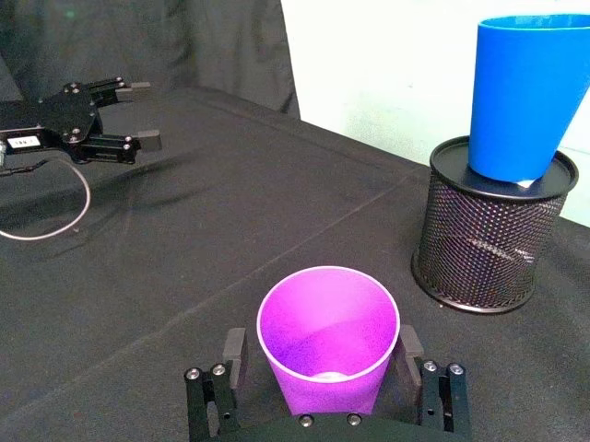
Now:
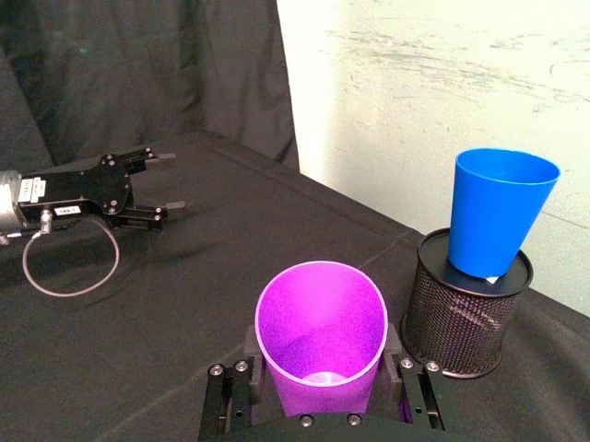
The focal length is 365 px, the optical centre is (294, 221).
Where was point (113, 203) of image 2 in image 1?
[76, 131]
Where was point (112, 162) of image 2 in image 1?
[76, 90]
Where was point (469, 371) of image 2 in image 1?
[496, 305]
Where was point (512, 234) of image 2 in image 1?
[554, 113]
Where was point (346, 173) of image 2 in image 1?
[351, 129]
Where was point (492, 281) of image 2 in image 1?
[526, 185]
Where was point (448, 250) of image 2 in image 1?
[468, 157]
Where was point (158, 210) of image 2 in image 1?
[127, 139]
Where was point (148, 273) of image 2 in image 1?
[128, 219]
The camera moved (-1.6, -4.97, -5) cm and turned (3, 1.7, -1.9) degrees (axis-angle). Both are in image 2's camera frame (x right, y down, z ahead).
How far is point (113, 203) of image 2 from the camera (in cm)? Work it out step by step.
In image 1: (76, 131)
Lens distortion: small
Corrected for the turn = (76, 131) rotated by (-3, -1.7, 1.9) degrees = (67, 142)
Shift in y = 142 - 203 = -61 px
Pixels from centre = 142 - 221 = -79 px
Depth = (focal length * move down - pixels from centre * move ahead) / shift = (365 * (-4.97) - (-79) * (-5)) / (-61) = (-1814.05 - 395) / (-61) = -2209.05 / (-61) = 36.2 cm
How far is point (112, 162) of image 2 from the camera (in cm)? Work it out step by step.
In image 1: (76, 90)
Lens distortion: small
Corrected for the turn = (76, 90) rotated by (-3, -1.7, 1.9) degrees = (69, 102)
Shift in y = 102 - 162 = -60 px
Pixels from centre = 102 - 221 = -119 px
Depth = (focal length * move down - pixels from centre * move ahead) / shift = (365 * (-4.97) - (-119) * (-5)) / (-60) = (-1814.05 - 595) / (-60) = -2409.05 / (-60) = 40.2 cm
